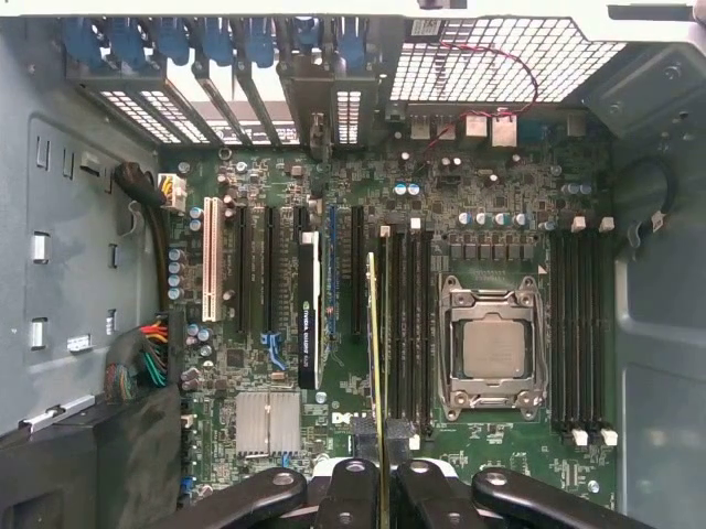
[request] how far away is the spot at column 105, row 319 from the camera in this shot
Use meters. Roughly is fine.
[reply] Around 0.25 m.
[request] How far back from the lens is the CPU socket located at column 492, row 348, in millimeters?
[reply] Around 307 mm.
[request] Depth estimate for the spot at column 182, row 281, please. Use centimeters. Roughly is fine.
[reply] Around 31 cm.
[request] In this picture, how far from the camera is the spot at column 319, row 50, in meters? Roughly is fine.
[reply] Around 0.21 m.
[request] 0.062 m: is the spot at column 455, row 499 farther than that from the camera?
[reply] Yes.
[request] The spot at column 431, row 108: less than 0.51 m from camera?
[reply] Yes.
